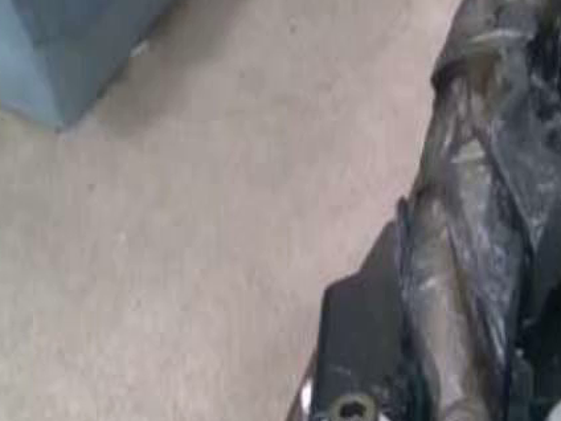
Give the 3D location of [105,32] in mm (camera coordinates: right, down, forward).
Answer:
(-180, -139, 723)

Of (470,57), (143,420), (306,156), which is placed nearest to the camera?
(470,57)

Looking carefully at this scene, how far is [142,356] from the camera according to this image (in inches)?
23.46

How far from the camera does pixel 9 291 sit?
645mm

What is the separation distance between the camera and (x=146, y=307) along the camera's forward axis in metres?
0.623

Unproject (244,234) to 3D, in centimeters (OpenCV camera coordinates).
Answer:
(-3.3, 1.9, 65.9)

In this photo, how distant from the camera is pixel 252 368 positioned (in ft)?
1.886

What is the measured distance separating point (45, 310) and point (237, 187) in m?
0.200

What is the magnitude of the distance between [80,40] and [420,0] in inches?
16.31

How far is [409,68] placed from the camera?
76.6 cm

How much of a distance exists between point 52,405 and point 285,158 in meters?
0.288

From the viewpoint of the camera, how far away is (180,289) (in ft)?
2.070

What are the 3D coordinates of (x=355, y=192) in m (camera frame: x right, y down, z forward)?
(0.079, -0.013, 0.668)

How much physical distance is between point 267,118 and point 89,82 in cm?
19.3

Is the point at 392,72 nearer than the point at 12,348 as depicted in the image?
No

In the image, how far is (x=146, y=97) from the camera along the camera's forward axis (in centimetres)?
77.1

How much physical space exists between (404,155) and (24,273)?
1.261ft

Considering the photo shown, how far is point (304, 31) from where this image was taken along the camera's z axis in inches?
32.27

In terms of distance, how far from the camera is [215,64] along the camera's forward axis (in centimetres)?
79.5

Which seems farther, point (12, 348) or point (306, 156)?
point (306, 156)

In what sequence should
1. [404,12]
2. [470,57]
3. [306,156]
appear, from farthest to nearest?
[404,12], [306,156], [470,57]

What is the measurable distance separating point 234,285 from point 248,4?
13.29 inches

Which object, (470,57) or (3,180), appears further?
(3,180)
